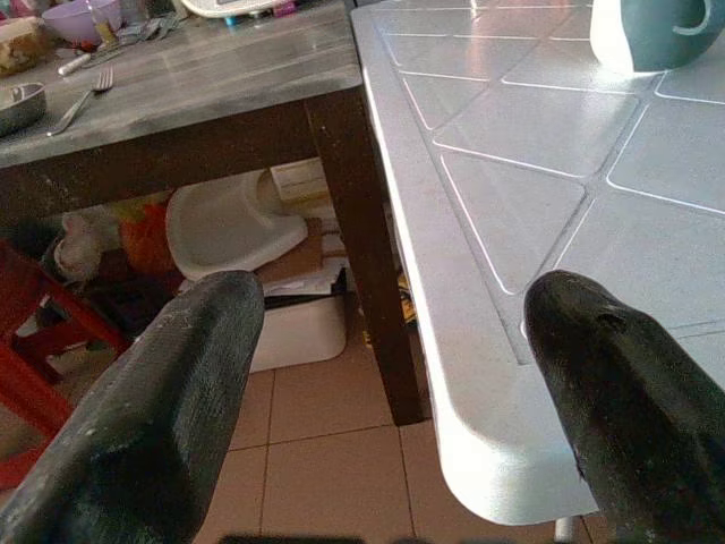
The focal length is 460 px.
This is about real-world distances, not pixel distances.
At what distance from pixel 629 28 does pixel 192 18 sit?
0.856 m

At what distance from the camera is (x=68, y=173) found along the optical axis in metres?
0.506

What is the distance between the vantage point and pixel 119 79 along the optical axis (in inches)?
24.16

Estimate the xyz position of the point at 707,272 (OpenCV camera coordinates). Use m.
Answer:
(0.120, 0.001, 0.162)

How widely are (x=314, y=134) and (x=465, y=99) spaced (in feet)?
0.698

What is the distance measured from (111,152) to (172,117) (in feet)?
0.280

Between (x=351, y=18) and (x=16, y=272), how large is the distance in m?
0.765

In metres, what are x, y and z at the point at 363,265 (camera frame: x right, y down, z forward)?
(-0.005, -0.004, 0.648)

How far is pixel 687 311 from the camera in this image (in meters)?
0.151

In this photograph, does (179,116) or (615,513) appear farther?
(179,116)

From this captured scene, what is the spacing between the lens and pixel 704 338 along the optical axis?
0.141 metres

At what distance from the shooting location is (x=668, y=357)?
6.9cm

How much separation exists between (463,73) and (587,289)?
33.6 cm

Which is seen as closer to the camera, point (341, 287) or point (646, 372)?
point (646, 372)

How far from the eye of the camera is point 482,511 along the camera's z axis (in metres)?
0.149

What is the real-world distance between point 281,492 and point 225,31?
82.8 cm

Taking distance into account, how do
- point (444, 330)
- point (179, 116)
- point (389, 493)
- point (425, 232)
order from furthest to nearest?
point (389, 493) > point (179, 116) > point (425, 232) > point (444, 330)

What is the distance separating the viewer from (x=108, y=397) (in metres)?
0.061

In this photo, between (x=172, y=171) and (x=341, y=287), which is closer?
(x=172, y=171)

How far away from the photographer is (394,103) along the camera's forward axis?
1.171 feet

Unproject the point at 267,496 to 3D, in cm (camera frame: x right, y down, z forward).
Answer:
(-19.0, 44.0, 88.2)

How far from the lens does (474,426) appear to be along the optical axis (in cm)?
13.4

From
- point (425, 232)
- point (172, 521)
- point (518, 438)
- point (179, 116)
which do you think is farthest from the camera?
point (179, 116)
